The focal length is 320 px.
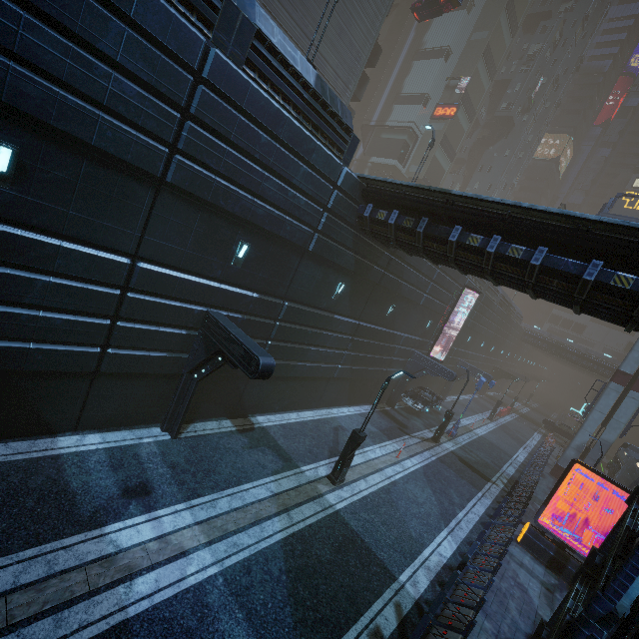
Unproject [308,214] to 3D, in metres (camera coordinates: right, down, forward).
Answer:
(-0.45, -4.11, 12.45)

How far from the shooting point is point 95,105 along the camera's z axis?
7.32 metres

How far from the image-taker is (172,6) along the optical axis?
25.1 ft

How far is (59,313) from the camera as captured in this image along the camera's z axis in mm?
8445

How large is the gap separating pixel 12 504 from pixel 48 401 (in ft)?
8.95

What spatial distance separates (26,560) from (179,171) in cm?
964

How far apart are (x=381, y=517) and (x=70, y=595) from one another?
1004 cm

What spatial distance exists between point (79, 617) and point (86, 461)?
4.19m

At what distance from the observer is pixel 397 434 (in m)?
21.0

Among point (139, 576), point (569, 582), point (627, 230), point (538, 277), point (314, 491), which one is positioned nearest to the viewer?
point (139, 576)

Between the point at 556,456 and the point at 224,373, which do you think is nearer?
the point at 224,373

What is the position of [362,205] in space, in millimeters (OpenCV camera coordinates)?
(1904, -5012, 14008)

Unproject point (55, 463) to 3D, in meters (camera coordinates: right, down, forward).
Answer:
(-7.37, 4.03, 8.91)

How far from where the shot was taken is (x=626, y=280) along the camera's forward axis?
8242 millimetres

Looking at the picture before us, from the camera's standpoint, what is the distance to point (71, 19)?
641 cm

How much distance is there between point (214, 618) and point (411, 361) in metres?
20.3

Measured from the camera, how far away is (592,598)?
7789 mm

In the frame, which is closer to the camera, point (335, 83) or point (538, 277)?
point (538, 277)

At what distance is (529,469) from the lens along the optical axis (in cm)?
2461

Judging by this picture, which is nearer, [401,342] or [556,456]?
[401,342]

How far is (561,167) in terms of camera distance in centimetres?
7656

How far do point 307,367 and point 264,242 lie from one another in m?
7.33

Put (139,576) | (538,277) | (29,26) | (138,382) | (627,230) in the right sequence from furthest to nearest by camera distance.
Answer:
1. (138,382)
2. (538,277)
3. (627,230)
4. (139,576)
5. (29,26)
